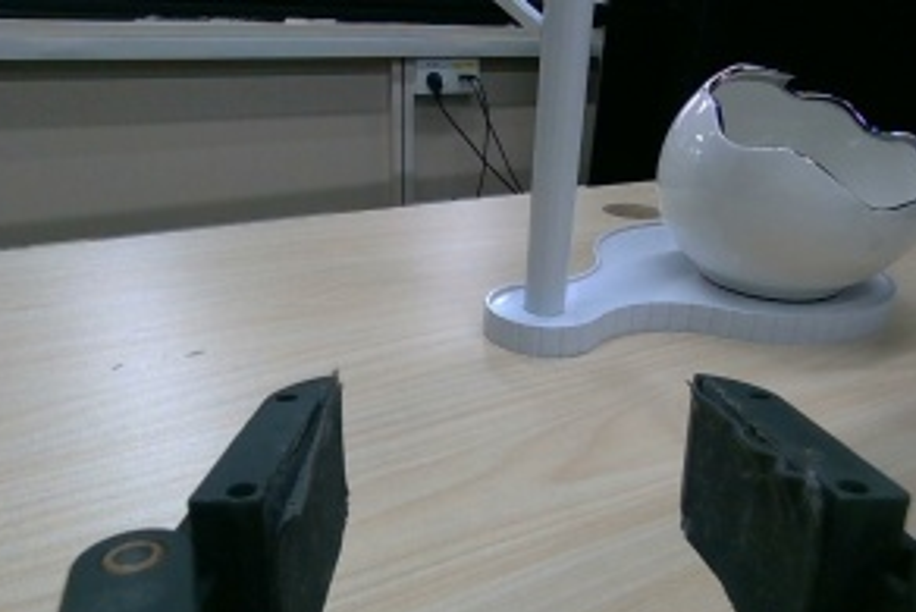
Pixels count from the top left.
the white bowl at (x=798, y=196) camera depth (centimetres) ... 30.0
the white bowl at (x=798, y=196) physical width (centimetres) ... 12.3
